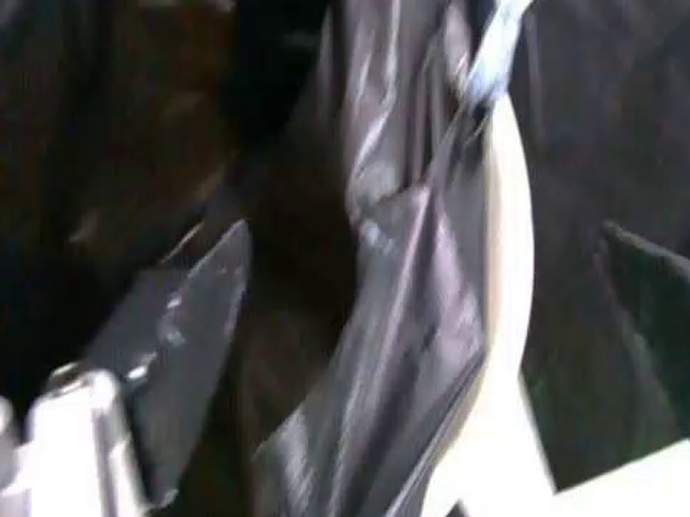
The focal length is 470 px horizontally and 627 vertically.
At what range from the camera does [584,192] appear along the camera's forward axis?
390 millimetres

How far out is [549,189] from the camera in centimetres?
40.4

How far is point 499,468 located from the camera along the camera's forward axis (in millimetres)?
518

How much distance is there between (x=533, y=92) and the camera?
0.38 metres

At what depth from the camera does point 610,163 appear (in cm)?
37.5

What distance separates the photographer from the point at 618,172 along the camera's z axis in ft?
1.22

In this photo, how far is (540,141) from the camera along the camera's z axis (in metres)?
0.39

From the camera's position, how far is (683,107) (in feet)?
1.11

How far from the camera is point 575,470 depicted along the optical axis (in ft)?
1.35
